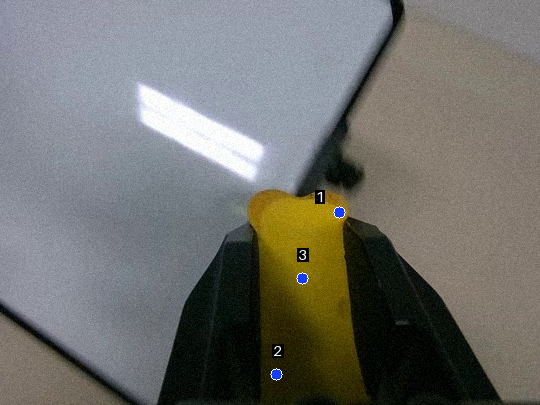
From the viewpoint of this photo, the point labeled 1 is 4in away.
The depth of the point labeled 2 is 3in.
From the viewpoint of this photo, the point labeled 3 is 3in away.
